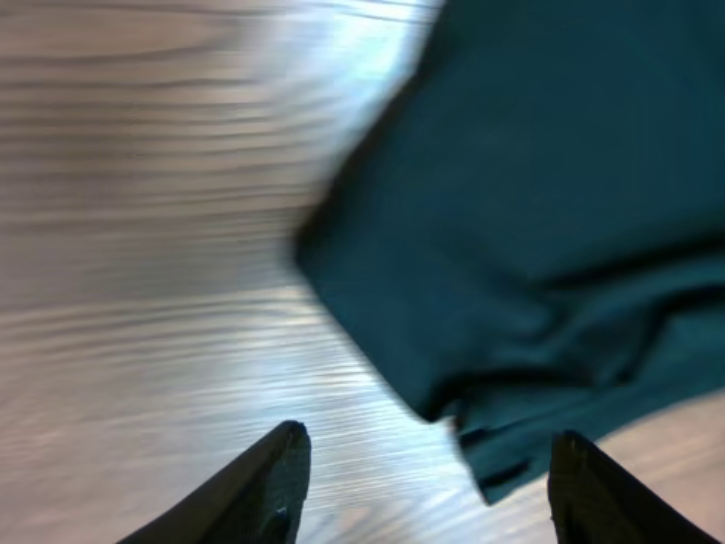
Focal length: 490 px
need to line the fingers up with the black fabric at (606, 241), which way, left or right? Right.
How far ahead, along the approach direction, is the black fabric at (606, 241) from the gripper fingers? Roughly 0.192 meters.
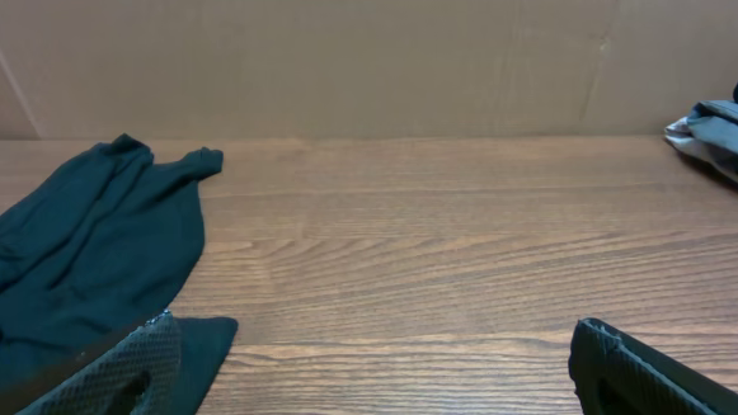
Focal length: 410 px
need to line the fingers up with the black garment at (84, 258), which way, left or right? Left.
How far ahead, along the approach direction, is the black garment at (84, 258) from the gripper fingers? Roughly 0.222 meters.
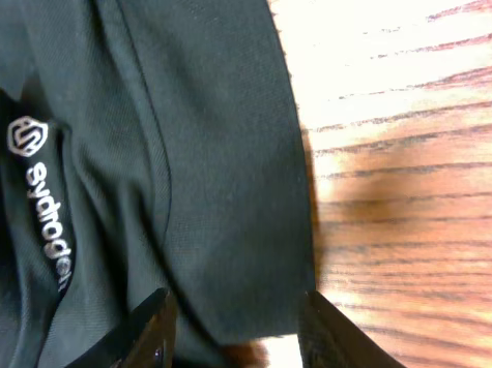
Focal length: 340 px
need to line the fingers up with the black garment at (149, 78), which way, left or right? Left.
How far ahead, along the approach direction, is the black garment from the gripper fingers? Roughly 0.071 meters.
